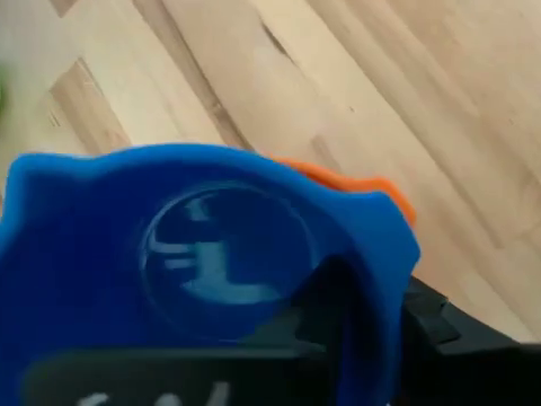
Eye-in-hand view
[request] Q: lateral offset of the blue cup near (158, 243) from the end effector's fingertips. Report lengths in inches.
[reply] 2.5 left
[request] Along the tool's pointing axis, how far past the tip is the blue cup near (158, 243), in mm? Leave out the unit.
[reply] 10
